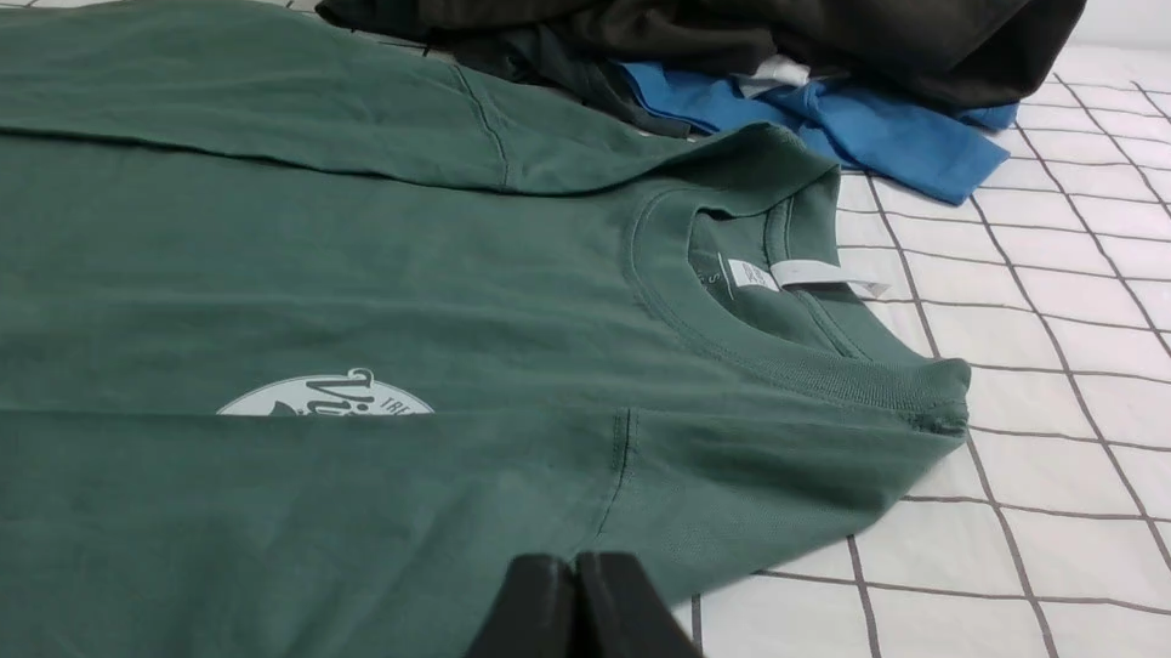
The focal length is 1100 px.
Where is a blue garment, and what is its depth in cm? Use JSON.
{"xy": [863, 126], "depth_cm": 55.1}
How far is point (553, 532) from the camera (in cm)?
33.7
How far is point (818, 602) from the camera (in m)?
0.329
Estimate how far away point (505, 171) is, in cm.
52.4
